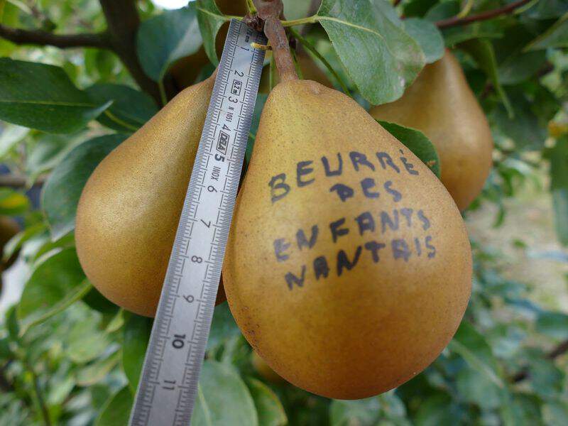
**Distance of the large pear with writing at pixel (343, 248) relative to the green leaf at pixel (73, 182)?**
Roughly 13.9 centimeters in a straight line.

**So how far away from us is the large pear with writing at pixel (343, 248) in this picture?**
I'd say 20.3 centimeters.

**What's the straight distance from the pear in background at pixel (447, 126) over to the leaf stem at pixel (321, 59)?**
Roughly 6.8 centimeters.

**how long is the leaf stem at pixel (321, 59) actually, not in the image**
Best guess, 3.3 centimeters.

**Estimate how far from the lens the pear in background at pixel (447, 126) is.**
It's roughly 29.2 centimeters from the lens.

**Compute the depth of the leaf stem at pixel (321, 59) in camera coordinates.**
Somewhere near 25.7 centimeters.

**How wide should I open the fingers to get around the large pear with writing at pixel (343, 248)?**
roughly 7.3 centimeters

